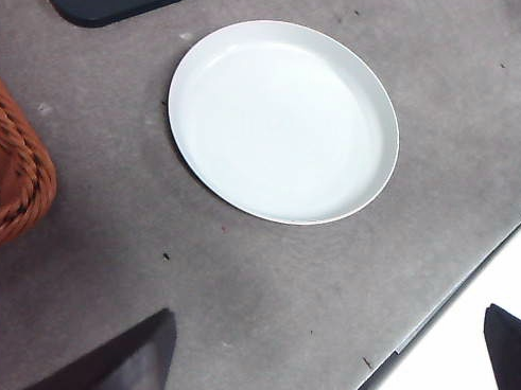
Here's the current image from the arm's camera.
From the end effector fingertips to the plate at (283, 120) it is 29.0 cm.
